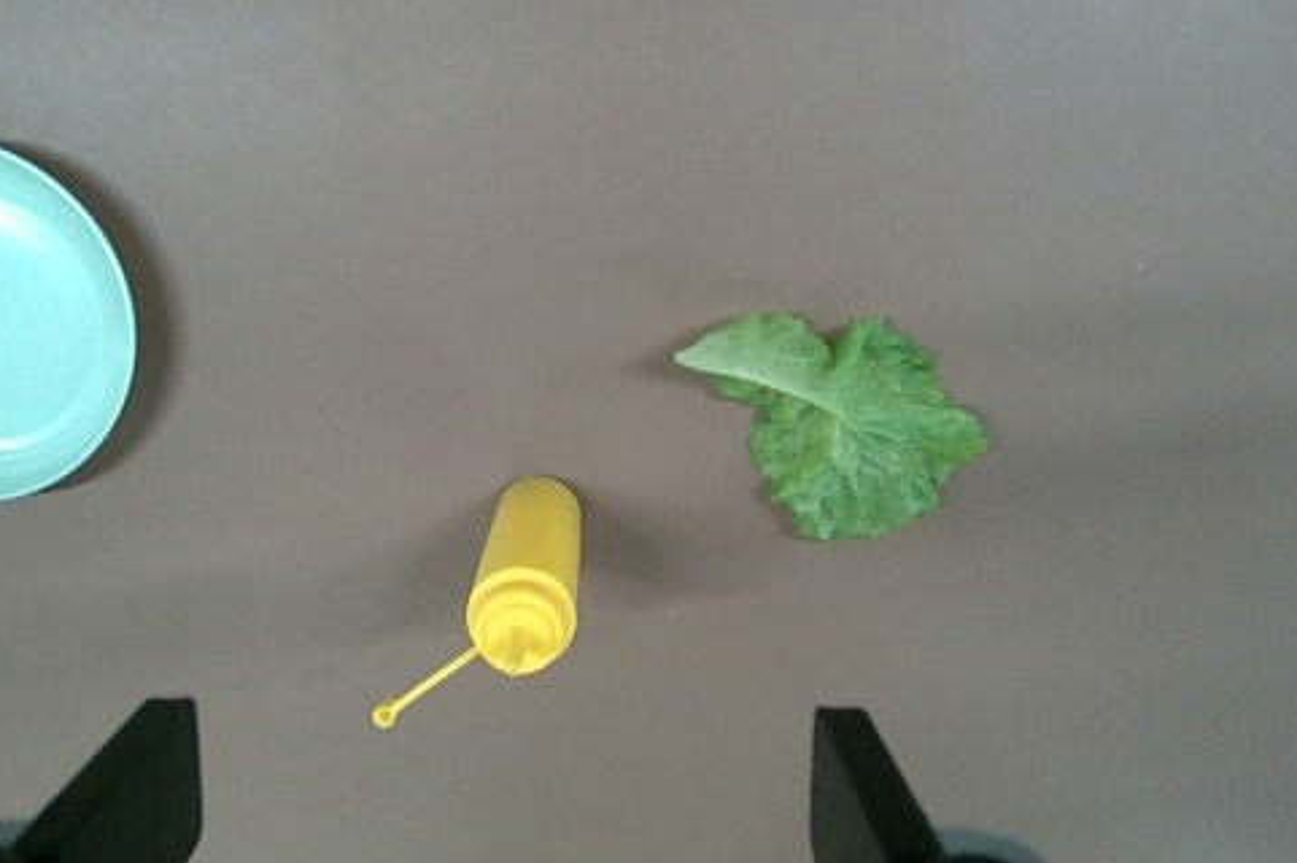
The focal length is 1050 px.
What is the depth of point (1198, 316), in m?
0.552
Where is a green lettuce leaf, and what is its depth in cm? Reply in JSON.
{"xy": [861, 438], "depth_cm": 55.2}
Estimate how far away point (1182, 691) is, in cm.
59.5
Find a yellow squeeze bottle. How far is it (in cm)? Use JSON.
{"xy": [527, 581], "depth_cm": 44.9}
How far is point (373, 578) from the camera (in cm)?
59.8
